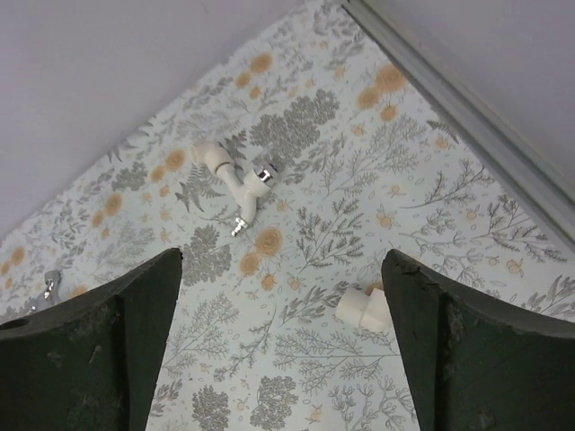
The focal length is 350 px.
Input: Which object has the greater depth, pixel (568,135) or pixel (301,28)? Format: JSON
Output: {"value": "pixel (301,28)"}
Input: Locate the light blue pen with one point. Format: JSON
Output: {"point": null}
Input: Which one's further back, pixel (260,160) or pixel (478,164)? Format: JSON
Output: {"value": "pixel (260,160)"}
